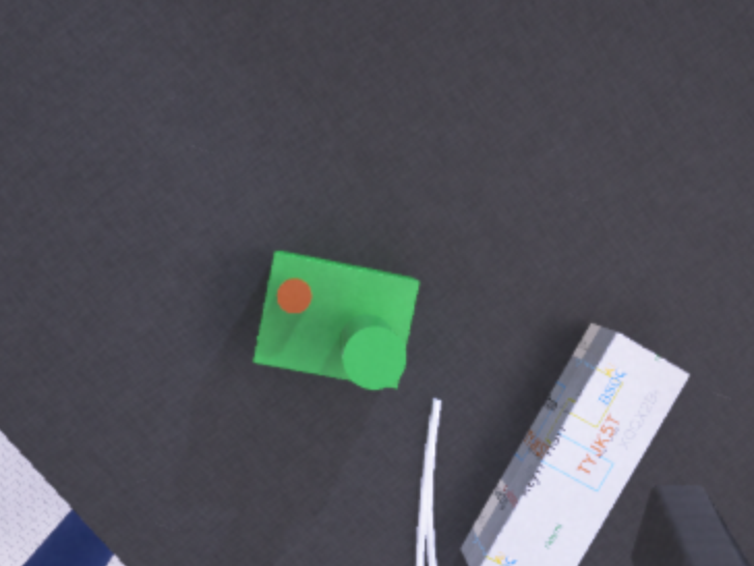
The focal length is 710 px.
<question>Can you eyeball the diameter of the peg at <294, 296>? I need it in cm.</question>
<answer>2.0</answer>
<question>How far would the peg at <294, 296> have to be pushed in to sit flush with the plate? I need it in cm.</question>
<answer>1.4</answer>
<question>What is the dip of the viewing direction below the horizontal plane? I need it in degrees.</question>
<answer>84</answer>
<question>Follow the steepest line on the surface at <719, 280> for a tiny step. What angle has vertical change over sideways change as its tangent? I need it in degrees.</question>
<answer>0</answer>
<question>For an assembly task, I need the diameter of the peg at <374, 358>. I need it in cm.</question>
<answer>3.5</answer>
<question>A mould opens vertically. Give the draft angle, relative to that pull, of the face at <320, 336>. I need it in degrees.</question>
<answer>90</answer>
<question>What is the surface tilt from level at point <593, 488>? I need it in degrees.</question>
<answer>0</answer>
